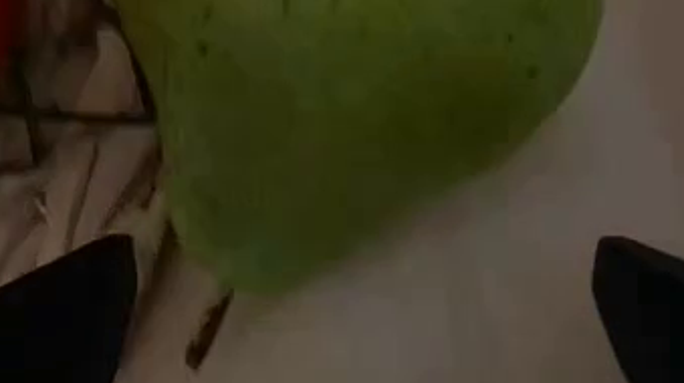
Operator: how far is the hand from the pear at the finger tips
a. 44 mm b. 65 mm c. 30 mm
Robot: a
